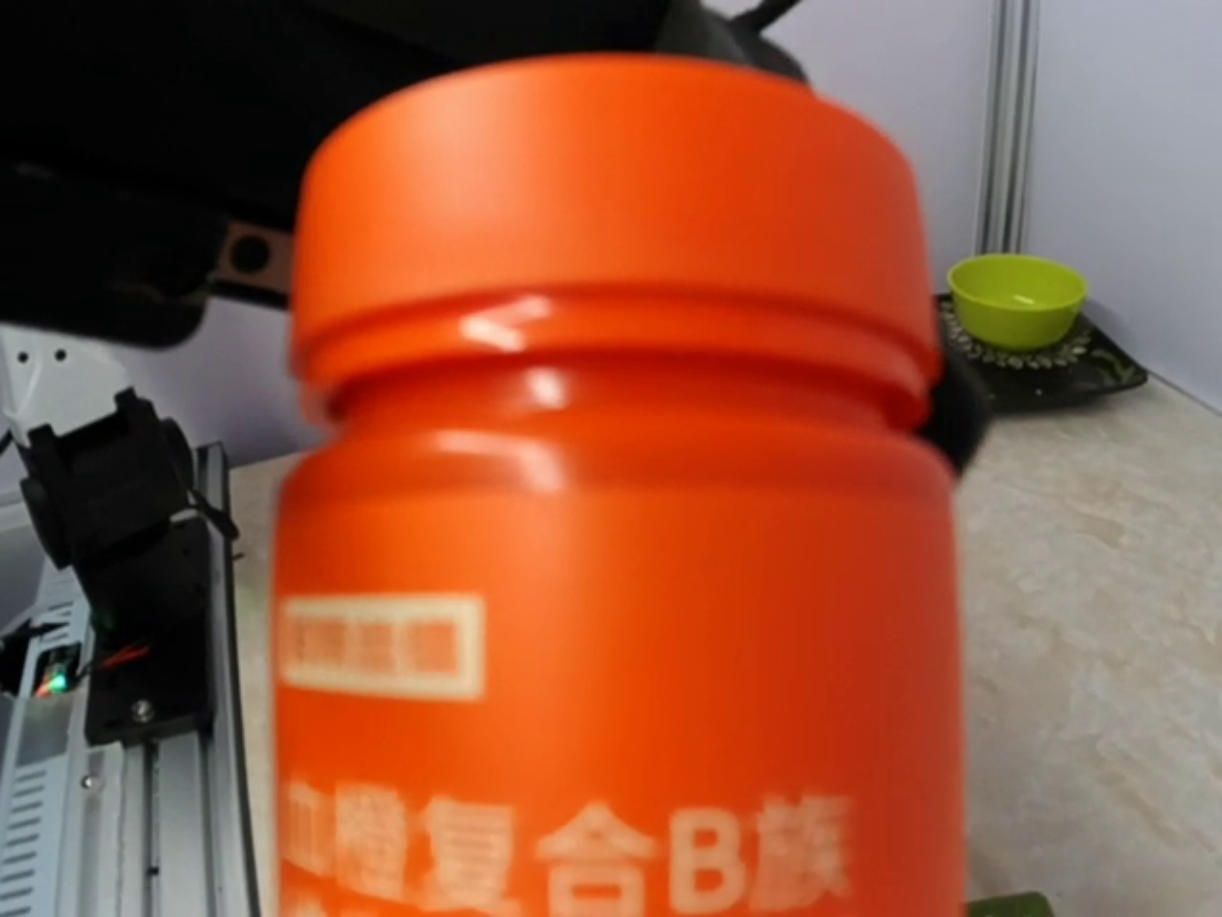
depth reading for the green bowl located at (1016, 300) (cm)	78.4
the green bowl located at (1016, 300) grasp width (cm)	10.0
